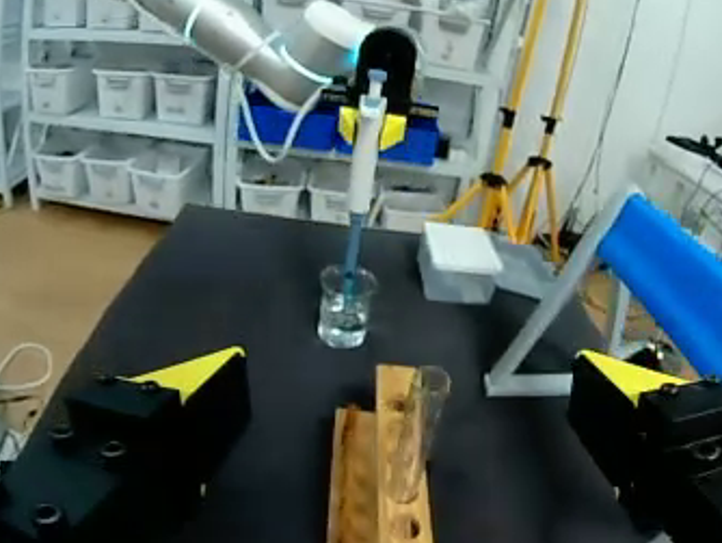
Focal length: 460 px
Which one's further back, point (x=117, y=14) or point (x=284, y=81)?
[A] point (x=117, y=14)
[B] point (x=284, y=81)
A
Which one's further back, point (x=496, y=321) or point (x=126, y=113)?
[A] point (x=496, y=321)
[B] point (x=126, y=113)
B
Which one's further back, point (x=480, y=472) or point (x=191, y=323)?
[A] point (x=191, y=323)
[B] point (x=480, y=472)
A
What's the camera depth reading for point (x=364, y=286)?
[A] 30cm
[B] 54cm
B
